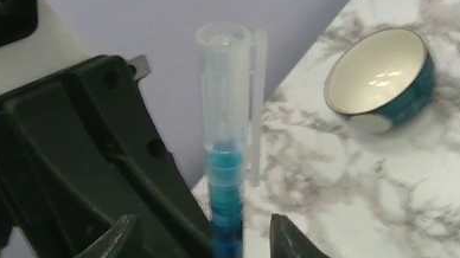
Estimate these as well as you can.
Sweeping your eyes across from the right edge, would the bowl at [381, 83] be seen before or after the midpoint?
before

If a hook dragged the bowl at [381, 83] horizontally until it lined up with the picture's centre, would it move left or right?
left

